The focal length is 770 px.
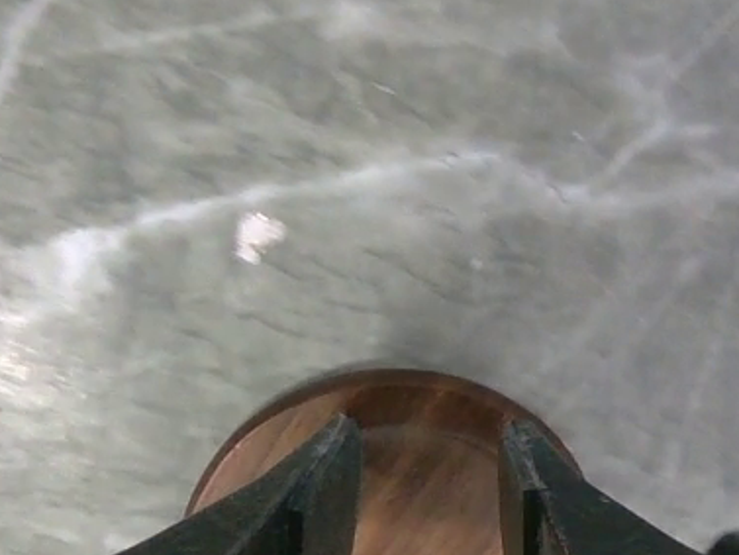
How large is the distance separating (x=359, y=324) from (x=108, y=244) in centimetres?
4.9

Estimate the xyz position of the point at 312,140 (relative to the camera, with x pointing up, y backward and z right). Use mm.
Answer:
(25, -144, -10)

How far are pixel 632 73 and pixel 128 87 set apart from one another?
0.09 metres

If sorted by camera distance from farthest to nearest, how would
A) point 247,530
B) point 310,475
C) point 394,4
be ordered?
1. point 394,4
2. point 310,475
3. point 247,530

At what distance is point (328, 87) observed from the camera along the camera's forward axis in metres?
0.14

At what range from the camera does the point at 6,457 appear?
0.522 feet

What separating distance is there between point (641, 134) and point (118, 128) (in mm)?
96

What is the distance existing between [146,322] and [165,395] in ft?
0.05

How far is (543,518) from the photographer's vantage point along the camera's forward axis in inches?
3.54

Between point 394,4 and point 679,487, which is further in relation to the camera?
point 679,487

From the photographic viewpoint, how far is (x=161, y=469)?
0.527 feet

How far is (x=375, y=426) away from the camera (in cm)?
15.6

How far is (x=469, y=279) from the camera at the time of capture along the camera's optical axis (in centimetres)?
15.1

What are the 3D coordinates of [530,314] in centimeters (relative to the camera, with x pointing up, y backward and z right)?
(-0.8, -15.3, 3.3)

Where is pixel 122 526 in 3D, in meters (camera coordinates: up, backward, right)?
(-0.052, -0.164, -0.051)

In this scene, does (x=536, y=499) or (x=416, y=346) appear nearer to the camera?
(x=536, y=499)

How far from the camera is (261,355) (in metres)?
0.15

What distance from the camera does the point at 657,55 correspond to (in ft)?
0.46

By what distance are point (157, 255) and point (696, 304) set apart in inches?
4.22

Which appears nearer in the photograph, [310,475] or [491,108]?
[310,475]

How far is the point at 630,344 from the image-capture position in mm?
155

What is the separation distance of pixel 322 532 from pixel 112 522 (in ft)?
0.21

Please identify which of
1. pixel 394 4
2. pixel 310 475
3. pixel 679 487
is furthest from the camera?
pixel 679 487
